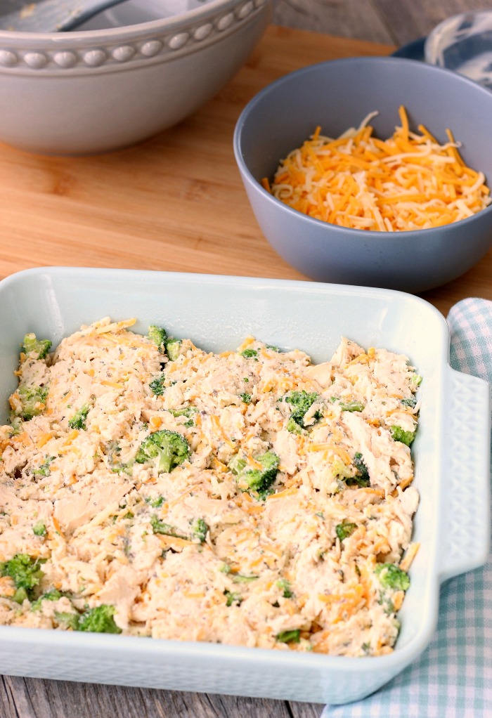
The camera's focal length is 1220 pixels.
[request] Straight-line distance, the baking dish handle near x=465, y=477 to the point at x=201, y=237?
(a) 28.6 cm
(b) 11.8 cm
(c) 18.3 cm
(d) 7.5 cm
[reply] (a) 28.6 cm
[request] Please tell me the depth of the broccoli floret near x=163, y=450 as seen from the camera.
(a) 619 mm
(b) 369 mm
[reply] (a) 619 mm
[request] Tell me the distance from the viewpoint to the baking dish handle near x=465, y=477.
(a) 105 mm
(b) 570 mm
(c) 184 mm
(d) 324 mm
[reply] (b) 570 mm
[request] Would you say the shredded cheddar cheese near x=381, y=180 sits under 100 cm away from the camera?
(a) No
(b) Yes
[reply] (b) Yes
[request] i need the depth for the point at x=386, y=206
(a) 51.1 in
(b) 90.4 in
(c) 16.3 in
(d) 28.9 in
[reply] (d) 28.9 in
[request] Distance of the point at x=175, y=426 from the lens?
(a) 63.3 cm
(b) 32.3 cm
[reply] (a) 63.3 cm
